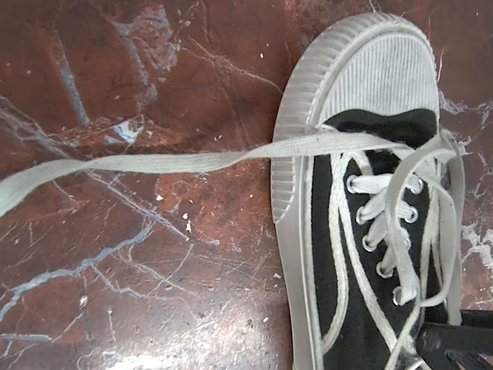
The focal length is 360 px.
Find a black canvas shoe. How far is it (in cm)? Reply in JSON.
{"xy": [364, 208], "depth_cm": 18.1}
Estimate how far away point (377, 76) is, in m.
0.176
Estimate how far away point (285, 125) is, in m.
0.183
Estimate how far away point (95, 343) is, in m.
0.177
